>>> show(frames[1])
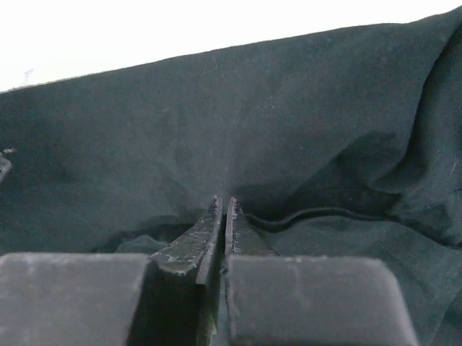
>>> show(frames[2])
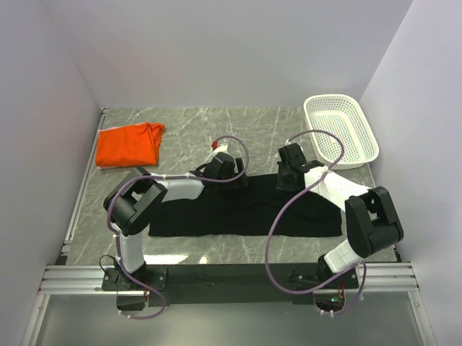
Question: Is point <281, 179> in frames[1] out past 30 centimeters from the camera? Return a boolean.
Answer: False

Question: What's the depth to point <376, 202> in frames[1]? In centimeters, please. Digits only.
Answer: 16.9

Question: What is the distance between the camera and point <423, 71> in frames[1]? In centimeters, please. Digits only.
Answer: 14.1

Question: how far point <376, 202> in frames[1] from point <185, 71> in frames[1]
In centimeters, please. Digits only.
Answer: 13.6

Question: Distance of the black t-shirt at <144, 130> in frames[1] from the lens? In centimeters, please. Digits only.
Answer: 17.6

